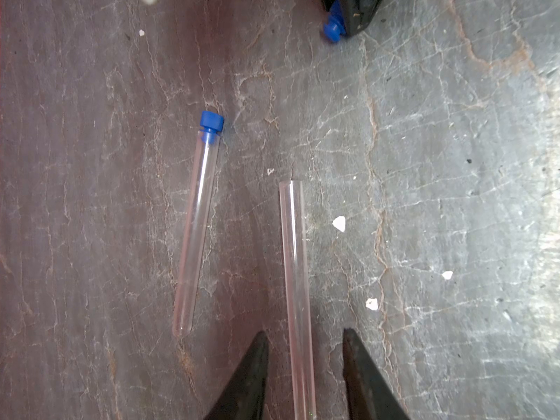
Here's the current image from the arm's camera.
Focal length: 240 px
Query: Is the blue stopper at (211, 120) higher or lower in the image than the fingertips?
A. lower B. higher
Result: B
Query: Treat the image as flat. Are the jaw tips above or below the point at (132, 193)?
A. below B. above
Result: A
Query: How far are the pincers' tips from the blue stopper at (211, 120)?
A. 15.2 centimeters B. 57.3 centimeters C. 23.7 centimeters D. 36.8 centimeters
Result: A
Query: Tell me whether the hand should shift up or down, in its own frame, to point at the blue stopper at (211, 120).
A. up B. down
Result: A
